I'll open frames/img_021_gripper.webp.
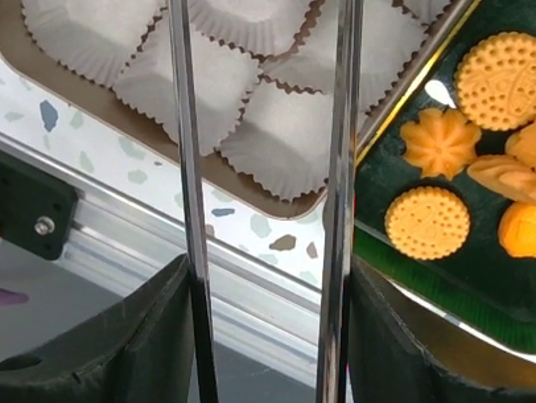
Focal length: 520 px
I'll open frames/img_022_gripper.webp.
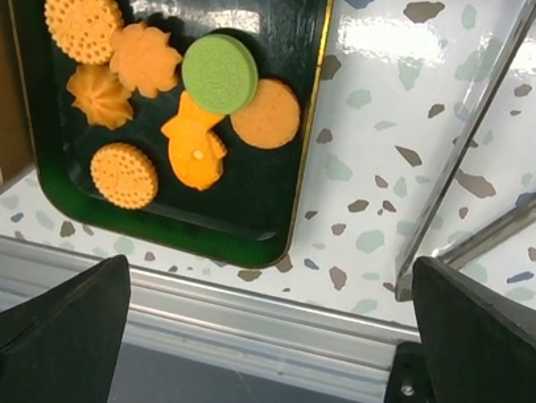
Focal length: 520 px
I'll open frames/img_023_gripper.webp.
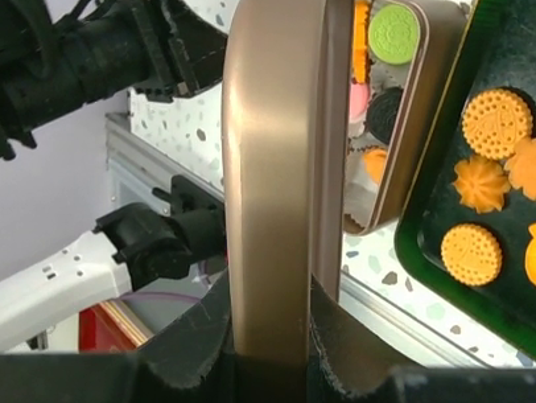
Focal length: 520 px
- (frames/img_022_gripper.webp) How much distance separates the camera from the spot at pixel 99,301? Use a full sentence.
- In camera coordinates, the spot at pixel 99,301 has a depth of 12.2 cm.
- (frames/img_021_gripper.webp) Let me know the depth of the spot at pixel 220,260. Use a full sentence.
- From the lens, the spot at pixel 220,260 is about 37.0 cm away.
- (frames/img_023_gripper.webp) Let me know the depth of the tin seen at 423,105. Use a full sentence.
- The distance between the lens and the tin seen at 423,105 is 37.1 cm.
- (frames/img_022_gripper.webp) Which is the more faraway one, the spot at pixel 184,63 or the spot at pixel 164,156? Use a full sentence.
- Given the spot at pixel 184,63 and the spot at pixel 164,156, the farther one from the lens is the spot at pixel 164,156.
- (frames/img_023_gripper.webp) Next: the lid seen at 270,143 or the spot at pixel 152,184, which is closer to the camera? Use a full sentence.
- Of the spot at pixel 152,184 and the lid seen at 270,143, the one nearer the lens is the lid seen at 270,143.
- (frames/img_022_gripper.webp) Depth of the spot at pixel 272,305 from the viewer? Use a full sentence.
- In camera coordinates, the spot at pixel 272,305 has a depth of 39.5 cm.
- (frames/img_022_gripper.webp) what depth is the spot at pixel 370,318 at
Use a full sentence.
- The range from the camera to the spot at pixel 370,318 is 37.6 cm.
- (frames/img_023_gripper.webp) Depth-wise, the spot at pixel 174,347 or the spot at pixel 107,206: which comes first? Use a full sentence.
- Of the spot at pixel 174,347 and the spot at pixel 107,206, nearest the camera position is the spot at pixel 174,347.
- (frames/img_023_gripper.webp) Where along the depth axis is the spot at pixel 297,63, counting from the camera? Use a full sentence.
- The distance from the camera to the spot at pixel 297,63 comes out to 6.9 cm.
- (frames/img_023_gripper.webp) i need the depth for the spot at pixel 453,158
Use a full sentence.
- The picture puts the spot at pixel 453,158 at a depth of 39.4 cm.
